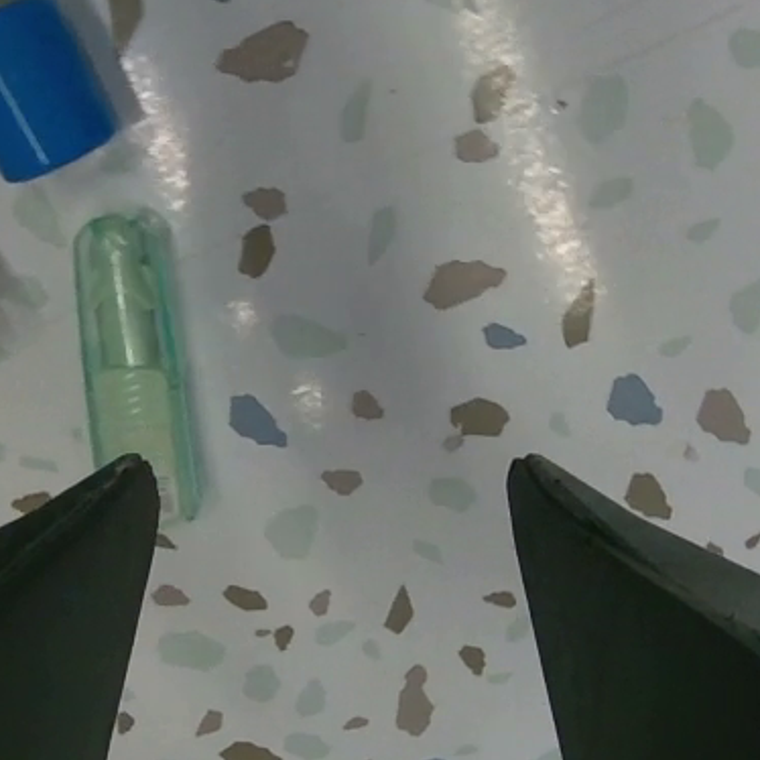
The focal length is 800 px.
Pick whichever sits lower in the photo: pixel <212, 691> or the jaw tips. In the photo, pixel <212, 691> appears lower than the jaw tips.
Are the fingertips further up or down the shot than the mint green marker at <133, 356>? The fingertips are further down in the shot.
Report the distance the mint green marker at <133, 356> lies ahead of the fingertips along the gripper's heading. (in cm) 4.7 cm forward.
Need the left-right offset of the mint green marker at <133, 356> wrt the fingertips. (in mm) Roughly 49 mm to the left.
